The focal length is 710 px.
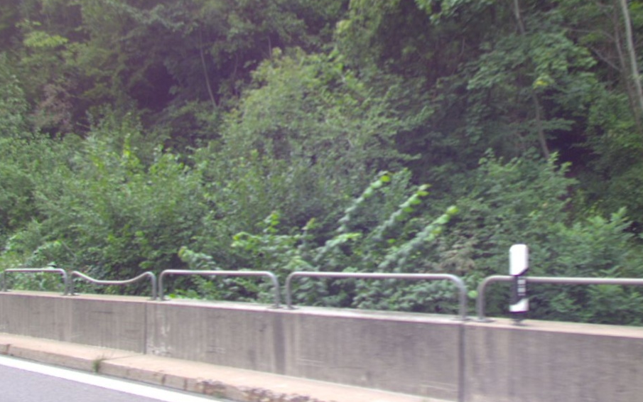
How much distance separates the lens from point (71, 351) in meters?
9.86

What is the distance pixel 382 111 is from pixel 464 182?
2563 millimetres

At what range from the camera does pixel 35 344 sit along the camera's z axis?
35.9ft

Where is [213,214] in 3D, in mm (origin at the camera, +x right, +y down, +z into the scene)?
(-2437, 311, 16105)

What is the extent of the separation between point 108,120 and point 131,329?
641 inches

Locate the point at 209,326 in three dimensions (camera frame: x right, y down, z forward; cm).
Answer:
(-136, 148, 856)

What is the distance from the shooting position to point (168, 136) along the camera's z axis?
80.1 ft

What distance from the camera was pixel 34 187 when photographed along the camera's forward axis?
2157 cm

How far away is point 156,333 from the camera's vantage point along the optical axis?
9.28 m

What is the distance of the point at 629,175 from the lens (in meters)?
22.4

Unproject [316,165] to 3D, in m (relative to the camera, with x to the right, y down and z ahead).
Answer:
(-0.09, -0.70, 14.74)

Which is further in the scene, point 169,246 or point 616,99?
point 616,99

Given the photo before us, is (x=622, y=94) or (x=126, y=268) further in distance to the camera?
(x=622, y=94)

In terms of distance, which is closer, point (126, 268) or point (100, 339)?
point (100, 339)

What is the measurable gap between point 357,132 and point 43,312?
289 inches

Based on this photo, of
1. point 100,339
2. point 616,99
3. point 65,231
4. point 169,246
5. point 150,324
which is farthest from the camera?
point 616,99

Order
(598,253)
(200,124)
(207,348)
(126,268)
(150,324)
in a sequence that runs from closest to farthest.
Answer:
1. (207,348)
2. (150,324)
3. (598,253)
4. (126,268)
5. (200,124)

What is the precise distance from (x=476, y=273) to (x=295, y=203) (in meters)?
3.57

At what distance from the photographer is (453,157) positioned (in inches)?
690

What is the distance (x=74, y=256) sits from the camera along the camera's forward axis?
18605 millimetres

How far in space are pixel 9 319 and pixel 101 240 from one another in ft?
14.4

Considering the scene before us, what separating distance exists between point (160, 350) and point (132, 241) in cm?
675

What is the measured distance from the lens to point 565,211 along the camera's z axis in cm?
1402
